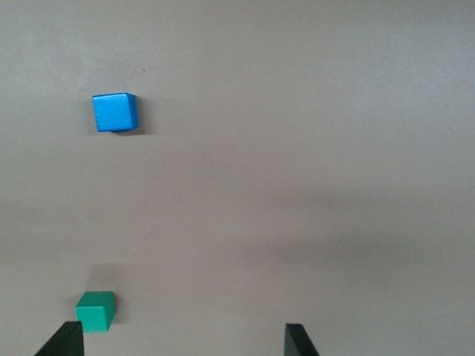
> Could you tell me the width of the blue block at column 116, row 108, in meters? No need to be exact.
Somewhere near 0.06 m.
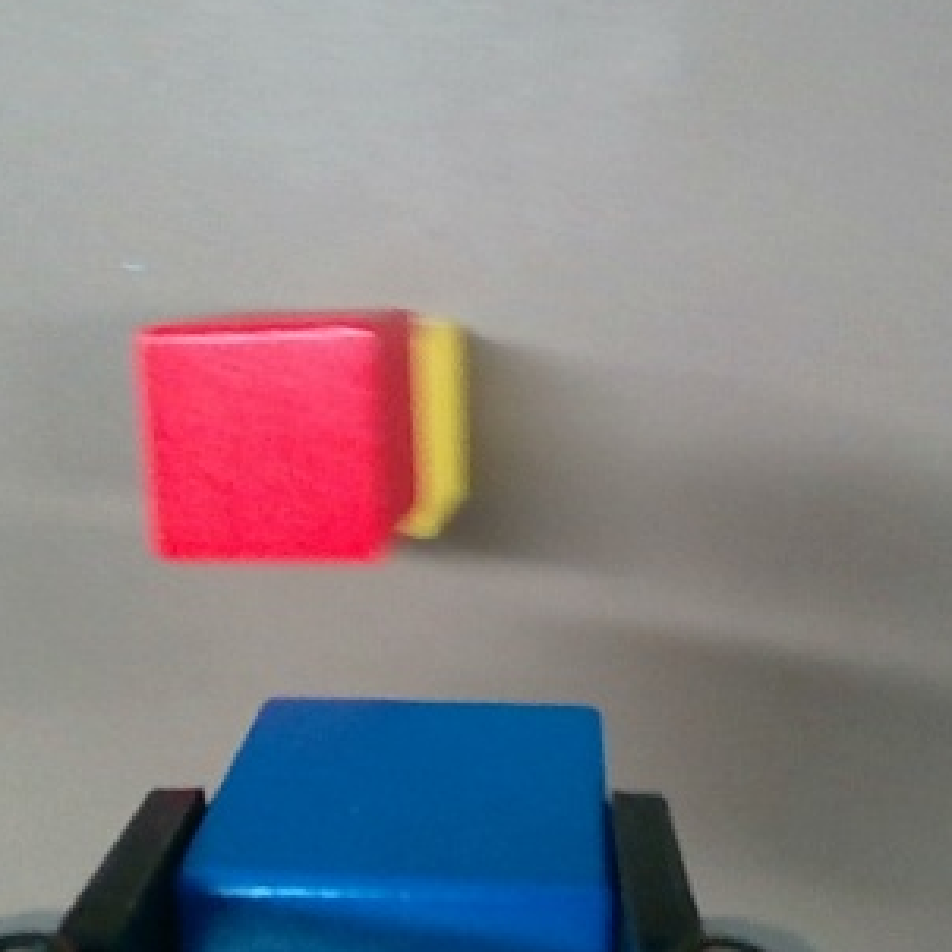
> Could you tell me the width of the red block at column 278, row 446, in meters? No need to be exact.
Somewhere near 0.05 m.
